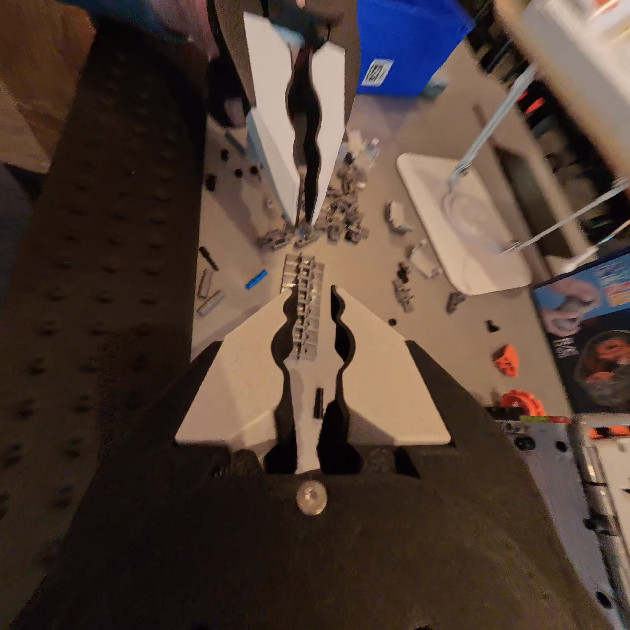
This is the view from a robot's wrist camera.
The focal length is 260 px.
depth of the board seen at 95,272 ... 17 centimeters.
closer to camera (the small pin seen at 256,279 vs point 509,115) ... The small pin seen at 256,279.
farther from viewpoint point 104,206 vs point 616,455 ... Point 104,206.
farther object (point 36,192 | point 596,359) ... Point 596,359.
